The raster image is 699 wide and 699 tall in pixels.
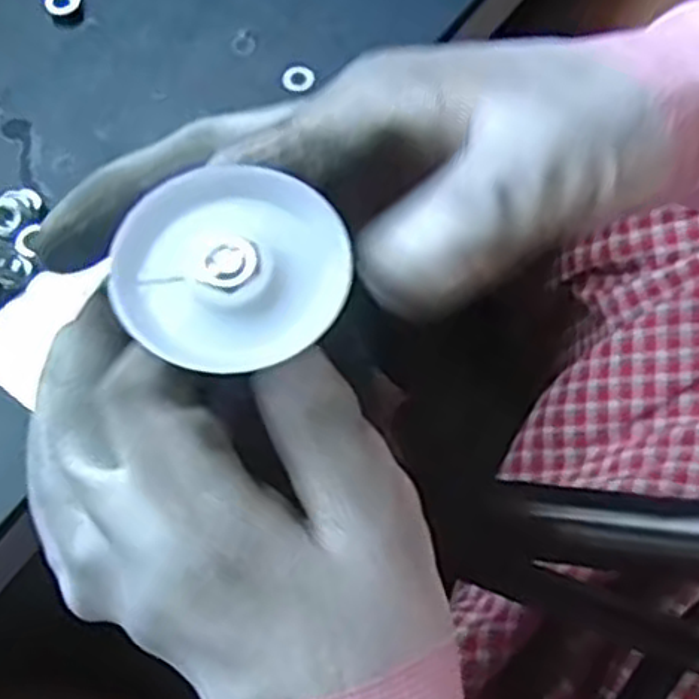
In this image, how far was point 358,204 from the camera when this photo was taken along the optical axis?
21.2 centimetres

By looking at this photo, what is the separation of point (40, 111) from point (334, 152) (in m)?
0.19

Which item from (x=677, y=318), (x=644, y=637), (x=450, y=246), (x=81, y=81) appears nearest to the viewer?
(x=450, y=246)

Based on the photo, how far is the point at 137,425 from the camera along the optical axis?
211 mm

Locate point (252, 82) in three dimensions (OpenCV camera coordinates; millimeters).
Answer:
(-38, -103, 364)

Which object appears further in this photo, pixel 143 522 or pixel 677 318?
pixel 677 318

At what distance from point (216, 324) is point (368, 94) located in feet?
0.22

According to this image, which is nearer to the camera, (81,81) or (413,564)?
(413,564)

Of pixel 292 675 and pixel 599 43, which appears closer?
pixel 292 675

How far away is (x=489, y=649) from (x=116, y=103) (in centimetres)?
24.9

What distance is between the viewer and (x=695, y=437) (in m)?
0.41

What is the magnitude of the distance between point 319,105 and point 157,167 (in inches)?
1.68

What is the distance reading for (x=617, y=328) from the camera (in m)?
0.45

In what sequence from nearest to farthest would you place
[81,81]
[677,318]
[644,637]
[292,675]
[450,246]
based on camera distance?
1. [450,246]
2. [292,675]
3. [644,637]
4. [81,81]
5. [677,318]

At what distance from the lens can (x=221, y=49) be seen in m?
0.37

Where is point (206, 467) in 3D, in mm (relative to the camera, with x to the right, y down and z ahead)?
(-32, 27, 209)

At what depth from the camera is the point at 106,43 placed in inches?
14.71

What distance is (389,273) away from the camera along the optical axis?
188 millimetres

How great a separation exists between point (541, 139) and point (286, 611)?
117 mm

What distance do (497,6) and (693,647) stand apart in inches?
10.48

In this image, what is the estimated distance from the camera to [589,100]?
0.22 meters

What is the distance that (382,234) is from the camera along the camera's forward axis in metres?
0.19

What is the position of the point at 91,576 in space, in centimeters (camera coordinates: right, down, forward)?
(-6.5, 5.7, 22.9)
